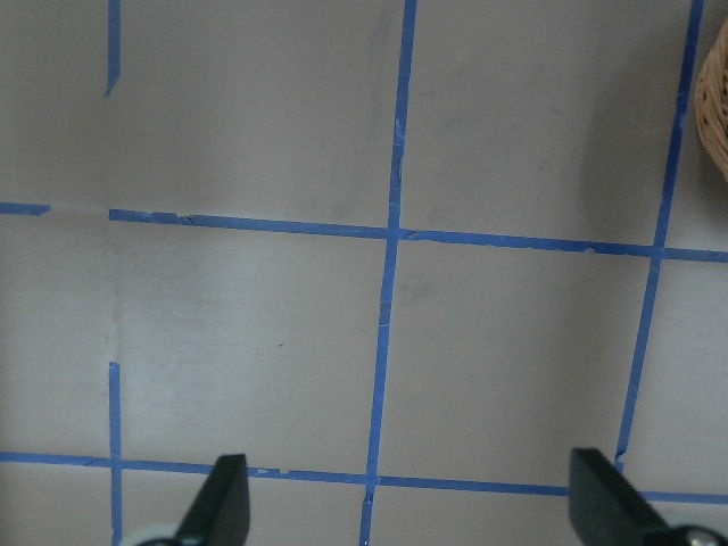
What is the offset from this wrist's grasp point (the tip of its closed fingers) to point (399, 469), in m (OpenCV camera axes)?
(0.020, 0.131, 0.348)

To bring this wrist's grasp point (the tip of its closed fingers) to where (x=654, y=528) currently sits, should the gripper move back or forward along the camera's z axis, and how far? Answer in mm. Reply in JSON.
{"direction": "back", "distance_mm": 51}

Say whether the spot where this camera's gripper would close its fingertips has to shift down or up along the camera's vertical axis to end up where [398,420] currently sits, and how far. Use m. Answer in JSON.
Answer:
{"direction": "down", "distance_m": 0.081}

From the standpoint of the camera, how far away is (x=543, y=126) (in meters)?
0.45

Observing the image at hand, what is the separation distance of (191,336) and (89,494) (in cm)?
19.5

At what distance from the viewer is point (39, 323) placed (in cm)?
48.2

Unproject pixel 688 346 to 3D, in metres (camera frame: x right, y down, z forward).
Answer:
(0.298, 0.068, 0.487)

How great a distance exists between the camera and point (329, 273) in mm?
473

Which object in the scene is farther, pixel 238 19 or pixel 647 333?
pixel 647 333

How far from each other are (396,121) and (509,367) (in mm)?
245

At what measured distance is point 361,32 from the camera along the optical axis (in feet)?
1.43

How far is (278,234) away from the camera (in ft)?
1.53

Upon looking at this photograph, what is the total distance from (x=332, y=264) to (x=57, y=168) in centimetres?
25.2

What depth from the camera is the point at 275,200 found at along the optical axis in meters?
0.46

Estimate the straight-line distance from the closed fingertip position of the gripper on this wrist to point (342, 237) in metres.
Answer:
0.32

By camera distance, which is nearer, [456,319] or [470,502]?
[456,319]

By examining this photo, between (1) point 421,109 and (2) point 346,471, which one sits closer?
(1) point 421,109

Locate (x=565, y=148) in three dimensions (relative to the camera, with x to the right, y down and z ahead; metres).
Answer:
(0.171, -0.107, 0.454)

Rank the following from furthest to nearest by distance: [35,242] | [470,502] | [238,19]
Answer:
1. [470,502]
2. [35,242]
3. [238,19]

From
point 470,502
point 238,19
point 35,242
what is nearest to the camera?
point 238,19

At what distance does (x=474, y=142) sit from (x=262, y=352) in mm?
266

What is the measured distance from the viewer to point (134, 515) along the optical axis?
51.7cm

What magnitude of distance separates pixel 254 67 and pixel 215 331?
233mm

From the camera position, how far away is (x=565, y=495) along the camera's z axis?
1.685 feet

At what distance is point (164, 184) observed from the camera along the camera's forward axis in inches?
18.06

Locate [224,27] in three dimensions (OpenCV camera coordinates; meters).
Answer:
(-0.117, -0.202, 0.436)

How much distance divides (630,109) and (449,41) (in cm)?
16.4
